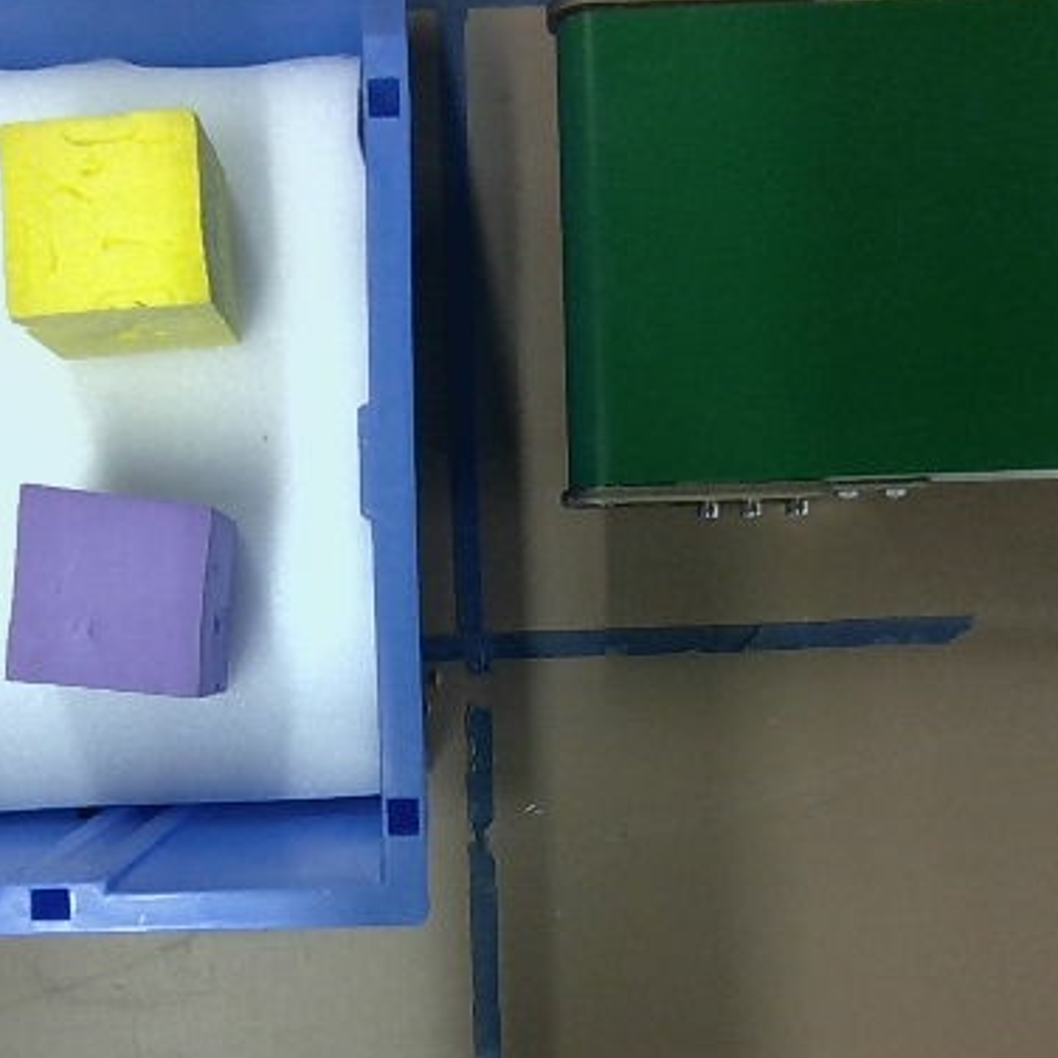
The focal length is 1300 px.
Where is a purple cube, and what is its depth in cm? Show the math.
Position in the image: (125, 586)
Opposite edges: (114, 689), (131, 496)
Apparent size = sqrt((131 - 114)^2 + (689 - 496)^2) = 194 px
Actual size ≈ 5.8 cm
Distance from the camera = focal length * actual size / apparent size = 1300 * 5.8 / 194 = 38.9 cm
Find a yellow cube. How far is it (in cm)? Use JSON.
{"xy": [113, 232], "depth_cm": 38.6}
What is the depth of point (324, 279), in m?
0.445
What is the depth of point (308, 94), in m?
0.443
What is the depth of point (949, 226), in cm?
40.1
